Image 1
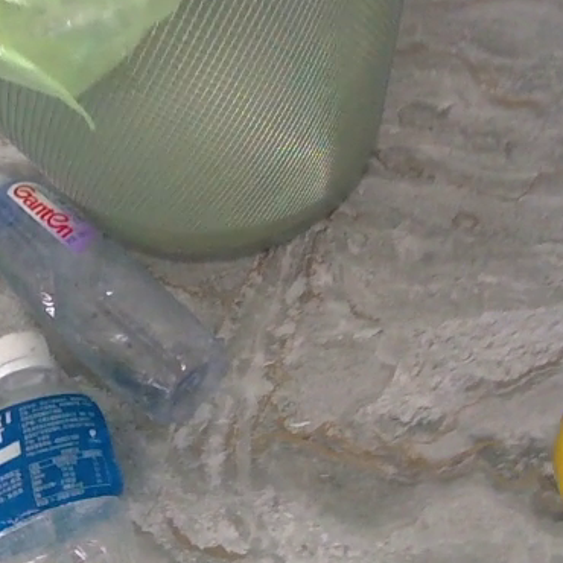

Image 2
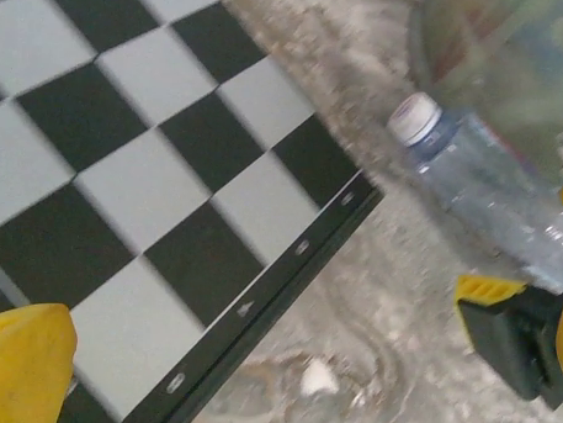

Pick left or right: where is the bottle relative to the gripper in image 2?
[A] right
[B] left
[A] right
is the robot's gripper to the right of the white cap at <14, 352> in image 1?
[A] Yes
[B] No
[A] Yes
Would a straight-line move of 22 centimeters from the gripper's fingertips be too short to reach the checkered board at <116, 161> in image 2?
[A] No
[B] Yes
[A] No
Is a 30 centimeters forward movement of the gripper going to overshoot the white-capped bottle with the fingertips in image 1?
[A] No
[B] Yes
[B] Yes
